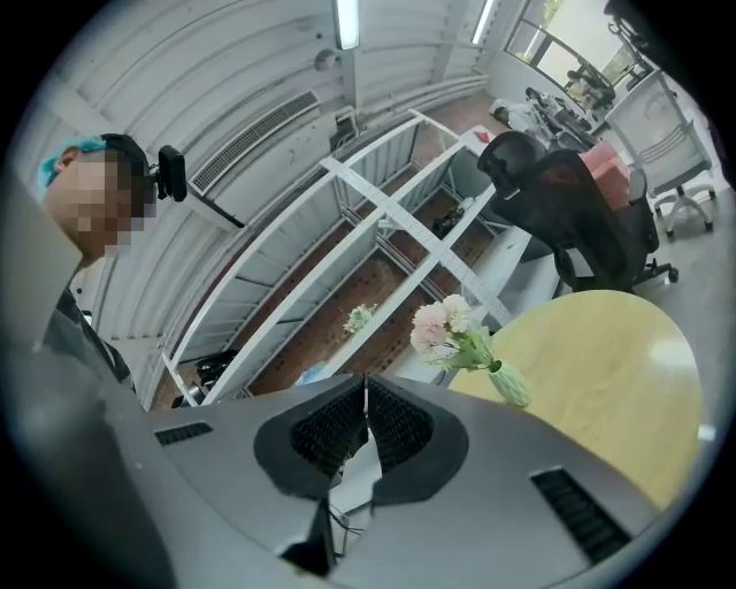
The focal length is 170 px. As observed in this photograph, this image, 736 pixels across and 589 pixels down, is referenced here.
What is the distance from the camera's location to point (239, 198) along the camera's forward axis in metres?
1.199

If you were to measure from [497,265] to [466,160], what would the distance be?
97.1 cm

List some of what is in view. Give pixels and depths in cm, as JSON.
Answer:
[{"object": "flowers", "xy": [445, 322], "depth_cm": 27.6}]

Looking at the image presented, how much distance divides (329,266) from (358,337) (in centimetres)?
41.3

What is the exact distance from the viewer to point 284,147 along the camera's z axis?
1155 millimetres

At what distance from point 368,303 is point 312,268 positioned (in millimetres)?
606

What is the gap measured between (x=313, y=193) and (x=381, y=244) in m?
0.728

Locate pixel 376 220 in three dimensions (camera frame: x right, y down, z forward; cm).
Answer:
(3.9, -41.3, 95.5)

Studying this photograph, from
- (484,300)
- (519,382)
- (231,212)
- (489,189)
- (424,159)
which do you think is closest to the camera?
(519,382)

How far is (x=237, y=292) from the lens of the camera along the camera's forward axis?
108.9 cm

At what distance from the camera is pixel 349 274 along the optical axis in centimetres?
154.2

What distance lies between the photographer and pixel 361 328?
0.984 m

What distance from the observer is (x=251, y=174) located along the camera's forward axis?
3.666ft

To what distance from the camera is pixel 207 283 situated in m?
1.494

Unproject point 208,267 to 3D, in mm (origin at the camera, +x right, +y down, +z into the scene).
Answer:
(-1640, -252, 1391)

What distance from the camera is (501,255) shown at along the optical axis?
43.58 inches

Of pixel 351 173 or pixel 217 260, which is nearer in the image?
pixel 351 173

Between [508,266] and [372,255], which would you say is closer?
[508,266]
